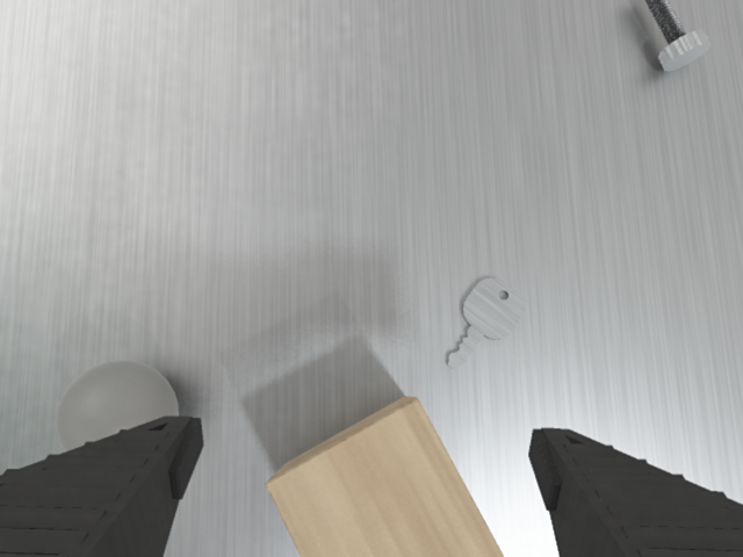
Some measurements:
What left-right and up-down translation of the end effector aligns it with the bolt @ (676, 37), leaving depth alone? Use centimetres. Answer in JSON. Use signs: + is right and down.
=> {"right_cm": 12.8, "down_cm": -6.2}
What left-right and up-down translation of the end effector aligns it with the block @ (381, 493), leaving depth alone? Use centimetres. Answer in JSON. Use signs: + is right and down.
=> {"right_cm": 0.3, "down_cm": 5.7}
What left-right and up-down translation of the end effector aligns it with the spot at pixel (226, 57), leaving depth alone? Use centimetres. Answer in JSON. Count right and down as positive.
=> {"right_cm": -6.5, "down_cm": -5.4}
